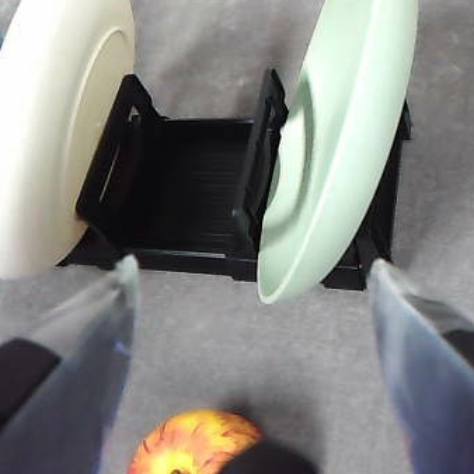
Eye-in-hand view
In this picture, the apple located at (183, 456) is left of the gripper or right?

For the apple located at (183, 456), it's left.

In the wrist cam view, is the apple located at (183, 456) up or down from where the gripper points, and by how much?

Approximately 16.1 cm down.

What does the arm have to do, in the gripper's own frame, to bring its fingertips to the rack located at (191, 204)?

It's 4.5 cm left, 11.8 cm down and 28.6 cm forward in the gripper's frame.

